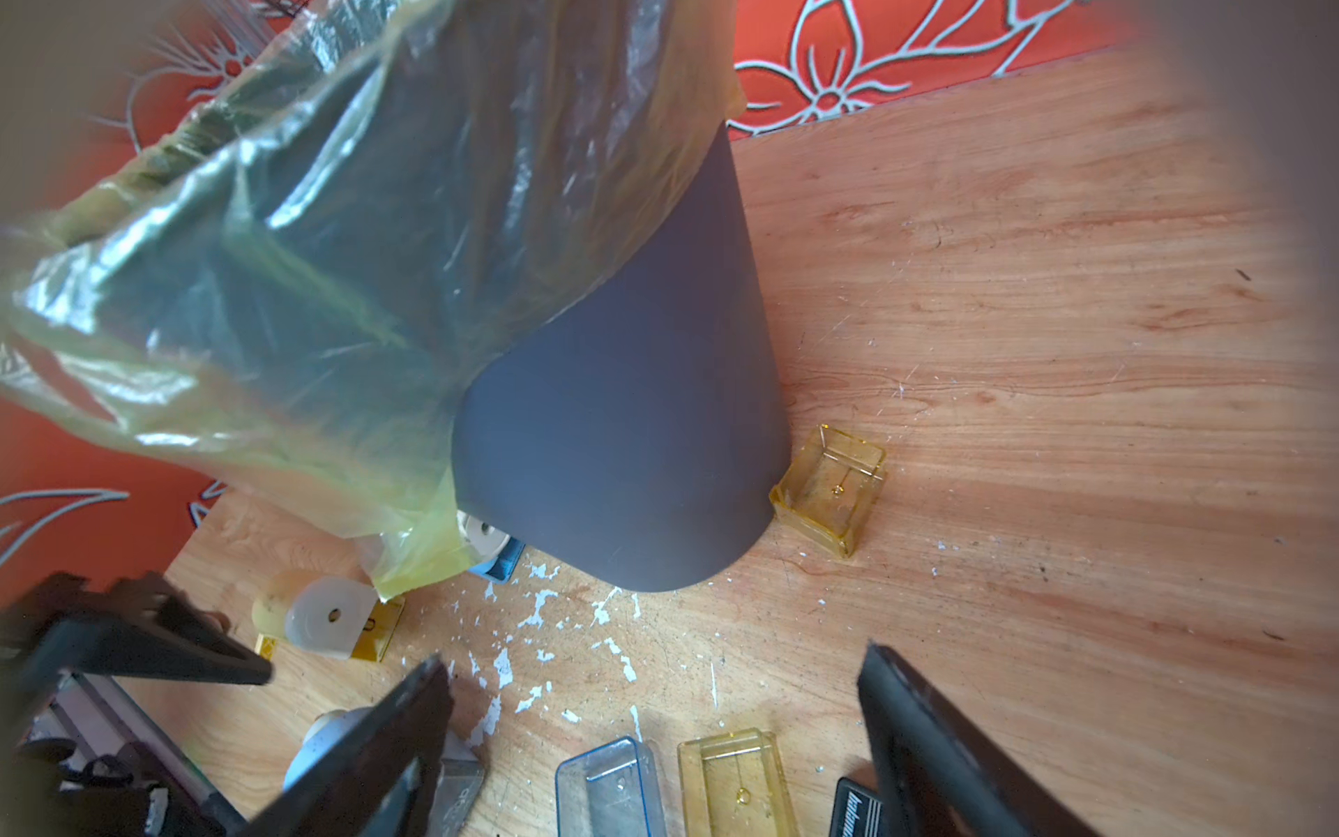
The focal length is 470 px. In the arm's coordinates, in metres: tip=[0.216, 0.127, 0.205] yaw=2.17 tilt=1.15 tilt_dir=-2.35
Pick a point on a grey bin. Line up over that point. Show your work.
Grey bin: pixel (623, 405)
Spot straight below the gripper: (807, 744)
Offset right in the picture ≈ -0.022 m
Offset up in the picture ≈ 0.084 m
Picture right, in the arm's axes = (cos(yaw), sin(yaw)) = (cos(2.17), sin(2.17)) = (-0.564, 0.826)
Picture up, in the arm's axes = (-sin(yaw), cos(yaw)) = (-0.826, -0.564)
Move = offset right × picture right + offset up × picture up = -0.022 × (-0.564, 0.826) + 0.084 × (-0.826, -0.564) = (-0.057, -0.066) m
New position = tip + move = (0.216, 0.127) + (-0.057, -0.066) = (0.159, 0.061) m
Length of the move = √((-0.057)² + (-0.066)²) = 0.087 m
Already lined up (within 0.02 m)? 0.087 ≥ 0.02, so no
